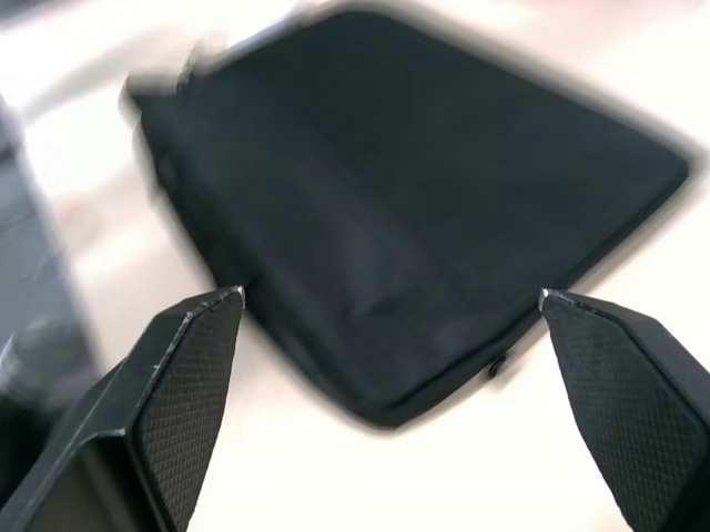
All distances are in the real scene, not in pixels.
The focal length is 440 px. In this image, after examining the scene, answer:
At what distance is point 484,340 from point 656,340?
13.5 centimetres

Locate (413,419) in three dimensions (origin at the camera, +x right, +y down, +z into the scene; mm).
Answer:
(29, 75, 212)

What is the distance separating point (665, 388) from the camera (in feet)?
0.20

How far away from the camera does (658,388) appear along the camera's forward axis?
0.209ft

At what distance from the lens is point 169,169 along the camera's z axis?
0.34 meters

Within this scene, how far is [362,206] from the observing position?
26.0cm

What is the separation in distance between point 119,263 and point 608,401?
32.1cm

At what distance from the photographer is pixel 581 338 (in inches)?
3.40

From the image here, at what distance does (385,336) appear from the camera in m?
0.21

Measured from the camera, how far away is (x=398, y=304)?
217mm

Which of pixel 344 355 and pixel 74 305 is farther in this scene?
pixel 74 305

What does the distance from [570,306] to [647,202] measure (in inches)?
7.73

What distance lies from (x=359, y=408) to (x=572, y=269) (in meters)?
0.13

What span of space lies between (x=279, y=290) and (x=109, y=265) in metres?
0.16

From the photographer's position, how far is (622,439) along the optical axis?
7.3 centimetres

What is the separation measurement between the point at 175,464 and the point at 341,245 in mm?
185

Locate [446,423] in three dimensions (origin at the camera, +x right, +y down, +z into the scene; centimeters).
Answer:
(4.5, 7.7, 21.0)

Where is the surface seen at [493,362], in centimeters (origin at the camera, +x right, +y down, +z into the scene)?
(6.7, 4.7, 21.0)

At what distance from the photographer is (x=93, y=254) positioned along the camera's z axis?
32.5cm

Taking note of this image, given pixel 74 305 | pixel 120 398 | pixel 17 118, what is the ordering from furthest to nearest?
pixel 17 118 → pixel 74 305 → pixel 120 398

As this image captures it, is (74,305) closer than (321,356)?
No

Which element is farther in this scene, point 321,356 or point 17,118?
point 17,118

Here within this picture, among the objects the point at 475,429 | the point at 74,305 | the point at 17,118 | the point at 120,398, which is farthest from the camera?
the point at 17,118
